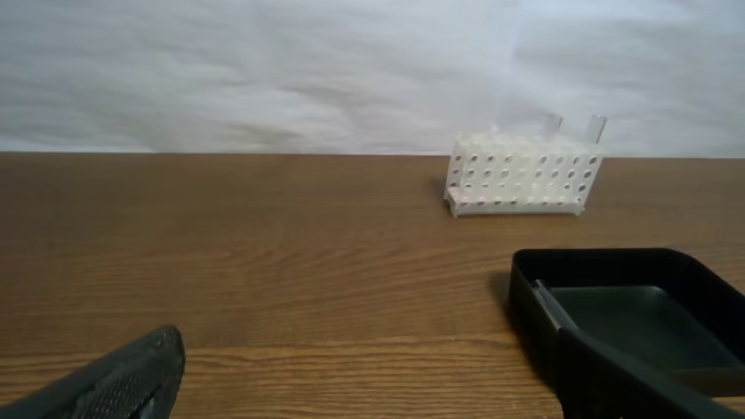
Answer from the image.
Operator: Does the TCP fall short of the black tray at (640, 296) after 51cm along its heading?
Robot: nope
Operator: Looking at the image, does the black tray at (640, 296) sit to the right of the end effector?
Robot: yep
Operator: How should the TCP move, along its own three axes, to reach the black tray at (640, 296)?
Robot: right by 26.2cm, down by 16.1cm and forward by 22.5cm
